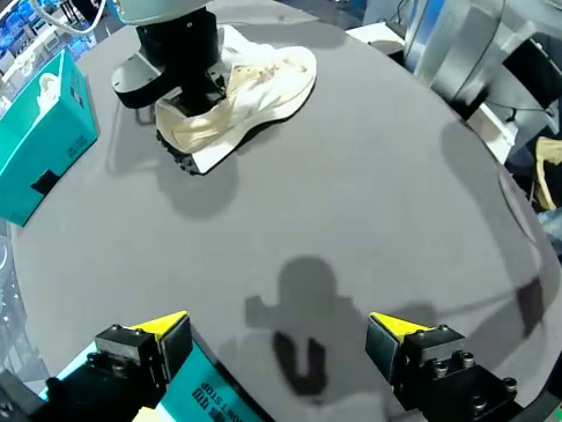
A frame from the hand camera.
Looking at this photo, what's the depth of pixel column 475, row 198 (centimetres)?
About 32.0 cm.
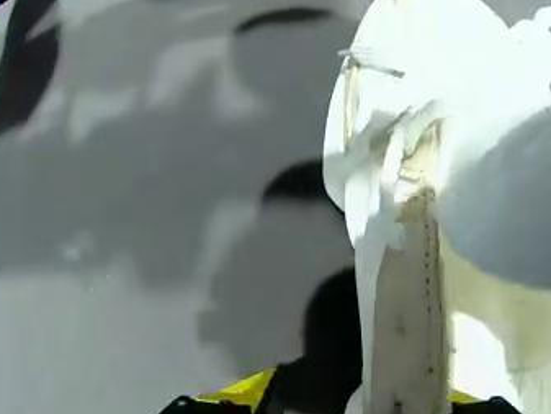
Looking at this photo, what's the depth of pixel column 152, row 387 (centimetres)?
About 17.2 cm.
